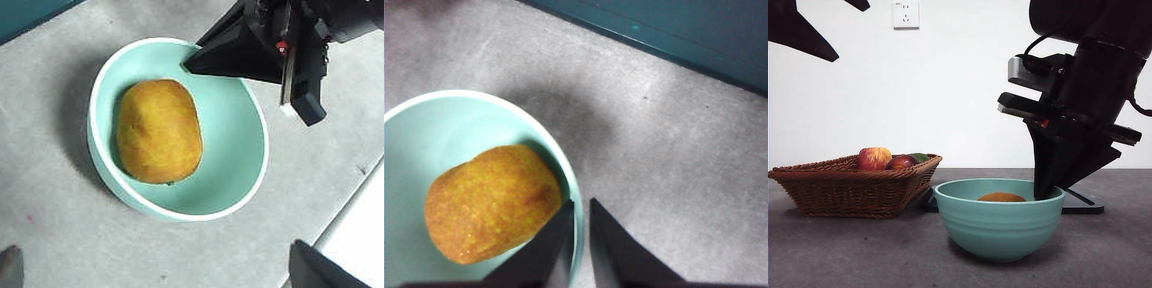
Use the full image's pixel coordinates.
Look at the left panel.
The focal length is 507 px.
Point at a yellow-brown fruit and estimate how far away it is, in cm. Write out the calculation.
Position in the image: (158, 131)
Opposite edges: (152, 79), (163, 183)
Apparent size = √((163 - 152)² + (183 - 79)²) = 105 px
True size ≈ 6.7 cm
Depth = focal length · true size / apparent size = 507 · 6.7 / 105 = 32.4 cm
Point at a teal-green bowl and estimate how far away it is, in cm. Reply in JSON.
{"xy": [234, 157], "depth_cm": 34.5}
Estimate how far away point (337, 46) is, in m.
0.477
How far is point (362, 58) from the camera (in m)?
0.485
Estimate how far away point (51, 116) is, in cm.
33.7
